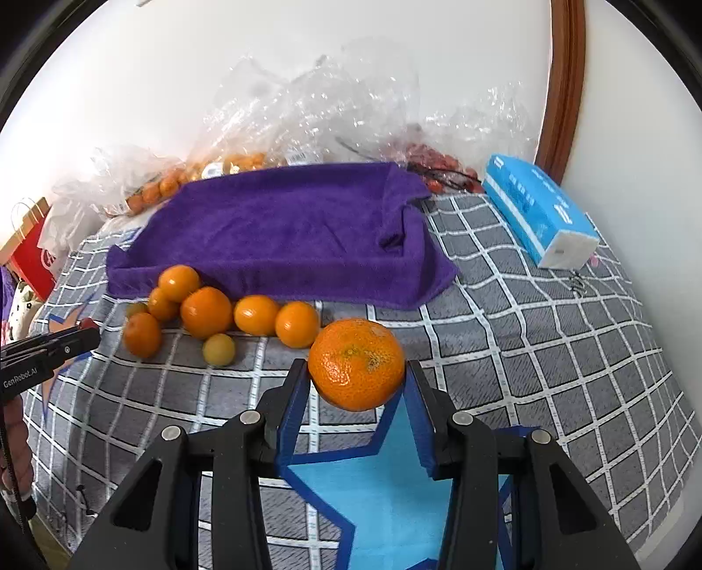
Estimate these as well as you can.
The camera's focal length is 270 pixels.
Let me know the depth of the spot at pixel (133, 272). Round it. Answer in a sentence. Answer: From where the picture was taken, the spot at pixel (133, 272) is about 8 inches away.
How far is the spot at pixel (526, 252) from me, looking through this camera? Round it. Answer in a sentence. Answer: The picture puts the spot at pixel (526, 252) at a depth of 10 inches.
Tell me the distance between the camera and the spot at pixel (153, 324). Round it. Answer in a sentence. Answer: The distance from the camera to the spot at pixel (153, 324) is 7 inches.
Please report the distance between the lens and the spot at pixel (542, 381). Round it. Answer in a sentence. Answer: The z-distance from the camera to the spot at pixel (542, 381) is 6 inches.
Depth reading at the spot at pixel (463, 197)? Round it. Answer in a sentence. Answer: From the viewpoint of this photo, the spot at pixel (463, 197) is 12 inches away.
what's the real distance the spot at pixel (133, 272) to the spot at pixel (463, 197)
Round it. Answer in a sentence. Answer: The real-world distance between the spot at pixel (133, 272) and the spot at pixel (463, 197) is approximately 16 inches.
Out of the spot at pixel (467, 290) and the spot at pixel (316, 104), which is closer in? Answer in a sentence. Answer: Measured from the camera, the closer of the spot at pixel (467, 290) and the spot at pixel (316, 104) is the spot at pixel (467, 290).
